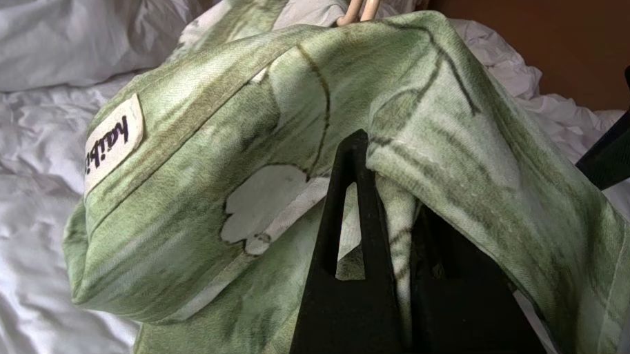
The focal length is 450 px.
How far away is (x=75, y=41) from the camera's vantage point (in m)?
0.811

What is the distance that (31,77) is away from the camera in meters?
0.781

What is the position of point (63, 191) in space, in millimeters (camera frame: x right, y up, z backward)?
(-338, -19, -617)

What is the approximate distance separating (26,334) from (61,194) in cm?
21.7

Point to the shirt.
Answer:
[312, 138]

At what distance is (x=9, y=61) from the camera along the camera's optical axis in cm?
74.5

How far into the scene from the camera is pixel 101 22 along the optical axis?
845 mm

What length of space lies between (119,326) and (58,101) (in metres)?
0.496

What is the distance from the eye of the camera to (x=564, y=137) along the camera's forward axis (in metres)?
1.350

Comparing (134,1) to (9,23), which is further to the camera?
(134,1)

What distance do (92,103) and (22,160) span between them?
0.677 ft

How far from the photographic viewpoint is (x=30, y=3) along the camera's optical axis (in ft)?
2.463

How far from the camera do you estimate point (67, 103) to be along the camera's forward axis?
803 millimetres

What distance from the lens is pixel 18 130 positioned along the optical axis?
702mm

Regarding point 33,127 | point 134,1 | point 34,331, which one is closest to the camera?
point 34,331

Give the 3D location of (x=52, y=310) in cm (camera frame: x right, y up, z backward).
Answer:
(-27.1, -13.7, -47.5)

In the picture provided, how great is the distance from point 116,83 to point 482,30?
4.323 ft

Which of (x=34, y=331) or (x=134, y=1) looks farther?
(x=134, y=1)
